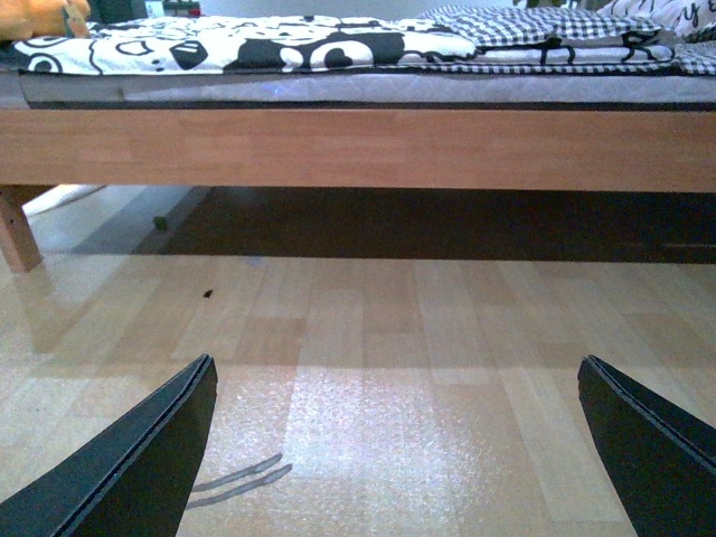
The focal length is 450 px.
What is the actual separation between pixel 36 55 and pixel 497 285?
116.9 centimetres

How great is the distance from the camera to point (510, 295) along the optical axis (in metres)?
1.06

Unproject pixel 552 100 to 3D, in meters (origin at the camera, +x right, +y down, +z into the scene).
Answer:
(0.408, -0.366, 0.931)

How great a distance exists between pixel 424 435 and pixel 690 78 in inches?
35.44

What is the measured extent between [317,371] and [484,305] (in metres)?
0.43

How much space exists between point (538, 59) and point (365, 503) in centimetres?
91.8

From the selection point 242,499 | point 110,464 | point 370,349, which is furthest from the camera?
point 370,349

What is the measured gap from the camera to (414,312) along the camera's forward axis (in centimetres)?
101.3

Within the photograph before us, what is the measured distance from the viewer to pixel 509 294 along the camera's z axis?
1.06 metres

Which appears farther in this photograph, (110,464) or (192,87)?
(192,87)

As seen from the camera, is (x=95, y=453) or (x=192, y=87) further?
(x=192, y=87)

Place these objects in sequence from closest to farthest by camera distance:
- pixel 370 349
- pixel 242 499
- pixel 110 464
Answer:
pixel 110 464 < pixel 242 499 < pixel 370 349

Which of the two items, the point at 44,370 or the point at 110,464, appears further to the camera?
the point at 44,370

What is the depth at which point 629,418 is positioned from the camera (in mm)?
86

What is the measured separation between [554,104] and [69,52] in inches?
41.54

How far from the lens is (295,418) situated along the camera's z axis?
30.02 inches

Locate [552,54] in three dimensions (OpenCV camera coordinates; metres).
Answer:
(0.405, -0.460, 0.924)

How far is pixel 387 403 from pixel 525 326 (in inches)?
14.88

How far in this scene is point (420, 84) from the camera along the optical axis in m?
0.93

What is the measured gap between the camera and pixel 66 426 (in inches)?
29.34

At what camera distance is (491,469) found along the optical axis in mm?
670

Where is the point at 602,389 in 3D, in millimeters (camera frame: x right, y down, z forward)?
(51, 24, 93)

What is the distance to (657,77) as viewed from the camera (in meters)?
0.92
